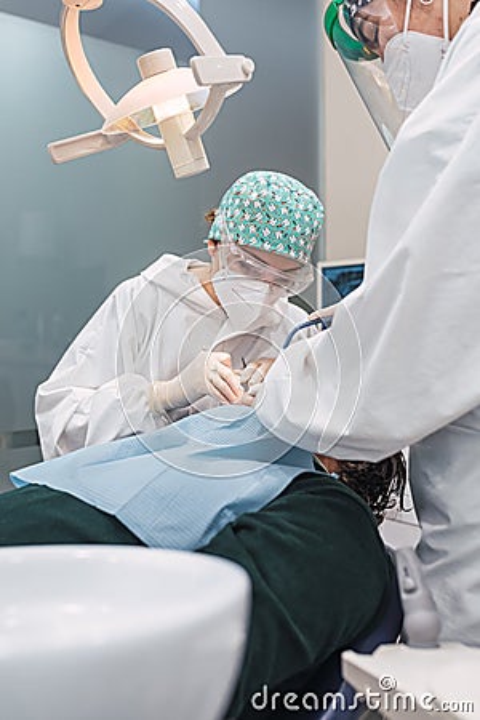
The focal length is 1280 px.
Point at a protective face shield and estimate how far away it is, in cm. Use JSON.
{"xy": [263, 271], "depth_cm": 228.1}
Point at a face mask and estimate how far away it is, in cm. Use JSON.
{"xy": [413, 66], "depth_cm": 220.0}
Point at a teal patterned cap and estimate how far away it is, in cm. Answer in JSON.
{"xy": [269, 215], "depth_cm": 232.1}
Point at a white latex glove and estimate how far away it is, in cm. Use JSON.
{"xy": [199, 383], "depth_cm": 218.2}
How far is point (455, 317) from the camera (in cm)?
195.8
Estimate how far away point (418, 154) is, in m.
1.988
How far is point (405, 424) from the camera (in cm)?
199.3
